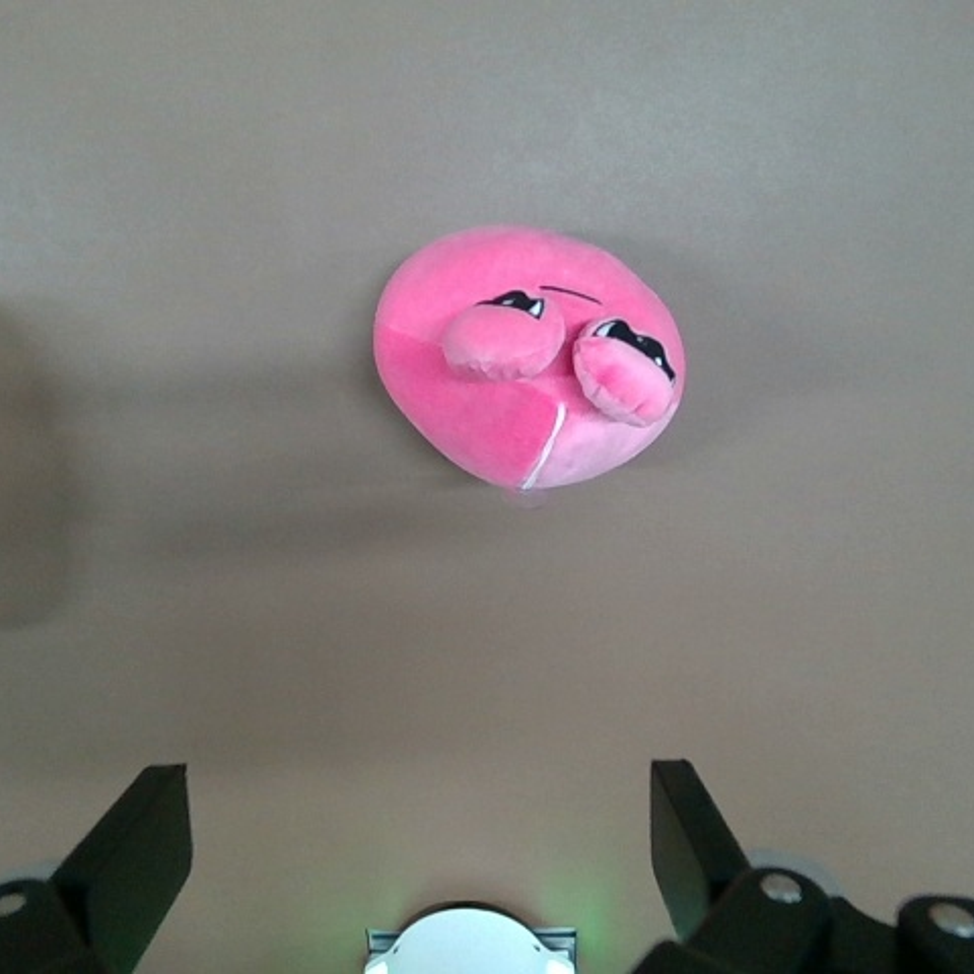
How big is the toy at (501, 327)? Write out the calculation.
Physical size ≈ 17.0 cm
Endpoints: (423, 249), (631, 457)
Size in the image = √((631 − 423)² + (457 − 249)²) = 294 px
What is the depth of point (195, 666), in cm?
62.4
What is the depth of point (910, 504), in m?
0.56
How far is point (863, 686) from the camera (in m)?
0.61
